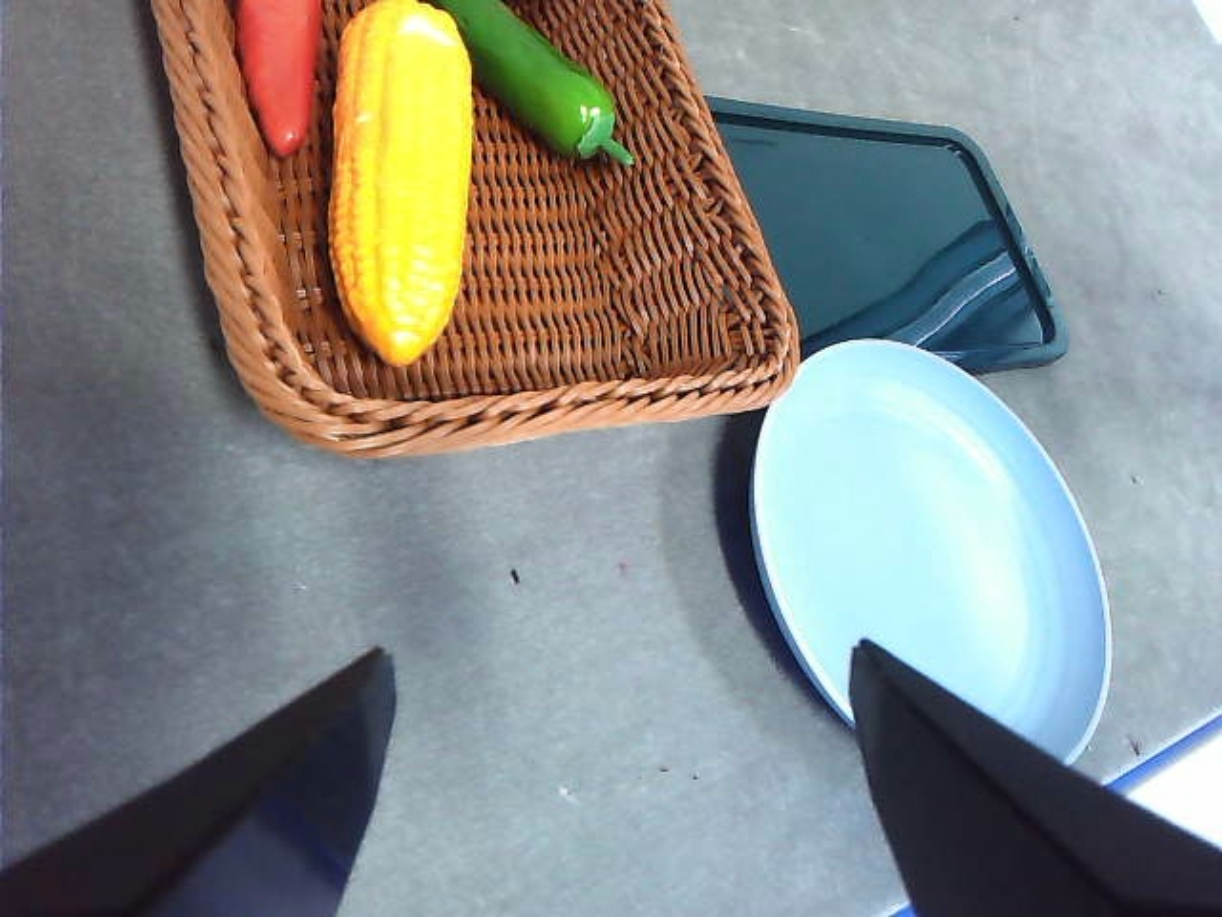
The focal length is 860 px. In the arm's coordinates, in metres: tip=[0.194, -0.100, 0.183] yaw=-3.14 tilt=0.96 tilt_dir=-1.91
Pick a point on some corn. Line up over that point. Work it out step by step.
Corn: pixel (403, 172)
Spot straight below the gripper: (383, 826)
Gap right in the picture ≈ -0.034 m (measured in the arm's xy plane; from this camera angle, the point appears right of the landing spot)
Gap up in the picture ≈ 0.184 m
Picture right, in the arm's axes = (cos(yaw), sin(yaw)) = (cos(-3.14), sin(-3.14)) = (-1.000, -0.002)
Picture up, in the arm's axes = (-sin(yaw), cos(yaw)) = (0.002, -1.000)
Move = gap right × picture right + gap up × picture up = -0.034 × (-1.000, -0.002) + 0.184 × (0.002, -1.000) = (0.034, -0.184) m
Target = tip + move = (0.194, -0.100) + (0.034, -0.184) = (0.228, -0.284) m
Distance to move = √(0.034² + (-0.184)²) = 0.187 m
Lined up before moving (within 0.02 m)? 0.187 ≥ 0.02, so no
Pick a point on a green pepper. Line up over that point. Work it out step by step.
Green pepper: pixel (537, 79)
Spot straight below the gripper: (383, 826)
Gap right in the picture ≈ 0.010 m
Gap up in the picture ≈ 0.269 m
Picture right, in the arm's axes = (cos(yaw), sin(yaw)) = (cos(-3.14), sin(-3.14)) = (-1.000, -0.002)
Picture up, in the arm's axes = (-sin(yaw), cos(yaw)) = (0.002, -1.000)
Move = gap right × picture right + gap up × picture up = 0.010 × (-1.000, -0.002) + 0.269 × (0.002, -1.000) = (-0.009, -0.269) m
Target = tip + move = (0.194, -0.100) + (-0.009, -0.269) = (0.185, -0.369) m
Distance to move = √((-0.009)² + (-0.269)²) = 0.269 m
Lined up before moving (within 0.02 m)? 0.269 ≥ 0.02, so no
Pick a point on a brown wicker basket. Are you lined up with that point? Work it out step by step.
Brown wicker basket: pixel (518, 409)
Spot straight below the gripper: (383, 826)
Gap right in the picture ≈ 0.009 m
Gap up in the picture ≈ 0.106 m
Picture right, in the arm's axes = (cos(yaw), sin(yaw)) = (cos(-3.14), sin(-3.14)) = (-1.000, -0.002)
Picture up, in the arm's axes = (-sin(yaw), cos(yaw)) = (0.002, -1.000)
Move = gap right × picture right + gap up × picture up = 0.009 × (-1.000, -0.002) + 0.106 × (0.002, -1.000) = (-0.009, -0.106) m
Target = tip + move = (0.194, -0.100) + (-0.009, -0.106) = (0.185, -0.206) m
Distance to move = √((-0.009)² + (-0.106)²) = 0.106 m
Lined up (within 0.02 m)? 0.106 ≥ 0.02, so no
